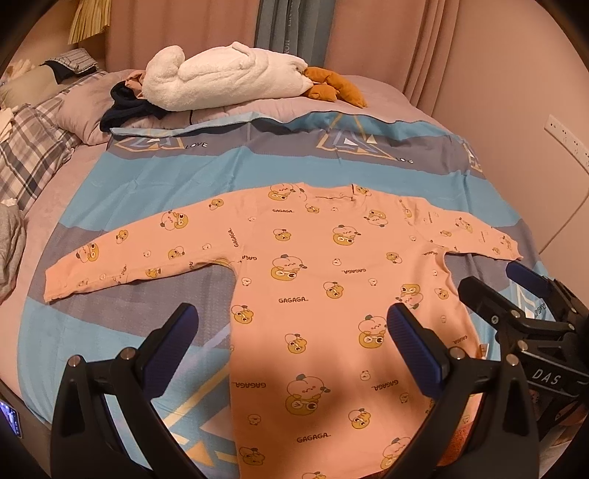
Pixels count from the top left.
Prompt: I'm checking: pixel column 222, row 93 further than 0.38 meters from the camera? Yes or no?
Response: Yes.

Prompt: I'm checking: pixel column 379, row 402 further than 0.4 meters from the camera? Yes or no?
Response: No.

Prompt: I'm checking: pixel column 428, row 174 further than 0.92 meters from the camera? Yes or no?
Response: No.

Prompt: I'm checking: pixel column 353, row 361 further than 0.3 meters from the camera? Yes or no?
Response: No.

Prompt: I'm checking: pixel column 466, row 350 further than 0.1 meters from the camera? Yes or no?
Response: Yes.

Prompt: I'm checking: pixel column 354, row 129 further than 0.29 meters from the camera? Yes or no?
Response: Yes.

